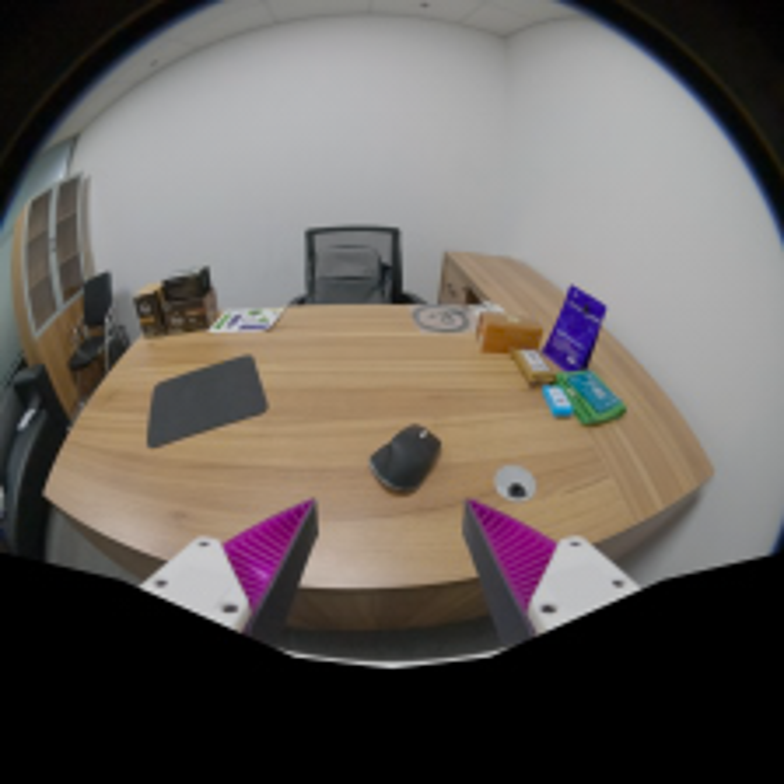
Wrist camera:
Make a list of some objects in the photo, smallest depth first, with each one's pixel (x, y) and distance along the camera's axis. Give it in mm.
- black computer mouse: [400, 463]; 402 mm
- green packet: [593, 400]; 537 mm
- dark gray mouse pad: [232, 390]; 548 mm
- small blue box: [554, 397]; 557 mm
- brown cardboard box: [148, 309]; 640 mm
- purple sign: [572, 341]; 644 mm
- brown cardboard box: [498, 330]; 672 mm
- brown cardboard box: [183, 316]; 690 mm
- white printed paper: [236, 320]; 782 mm
- black office chair: [341, 264]; 1161 mm

